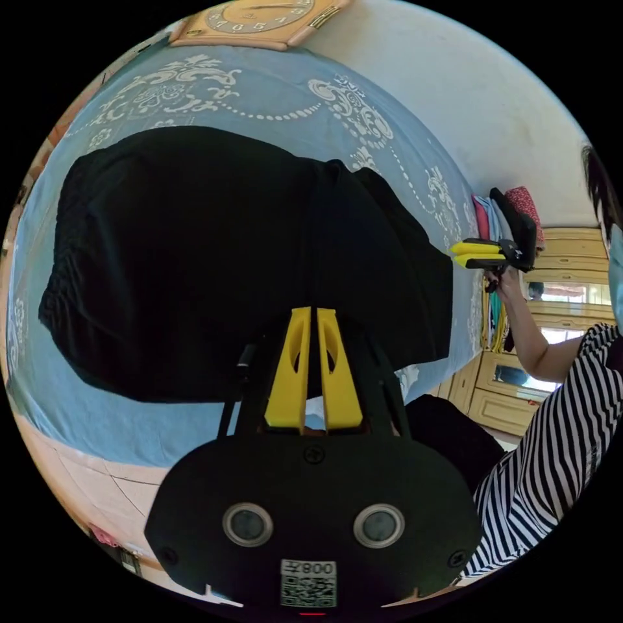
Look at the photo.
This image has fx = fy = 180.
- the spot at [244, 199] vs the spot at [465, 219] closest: spot at [244, 199]
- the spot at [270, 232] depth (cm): 18.0
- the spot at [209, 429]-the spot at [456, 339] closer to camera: spot at [209, 429]
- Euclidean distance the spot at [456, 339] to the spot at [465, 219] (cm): 56.8
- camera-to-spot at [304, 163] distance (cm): 19.0
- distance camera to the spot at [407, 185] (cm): 34.1
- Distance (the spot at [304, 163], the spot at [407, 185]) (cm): 30.4
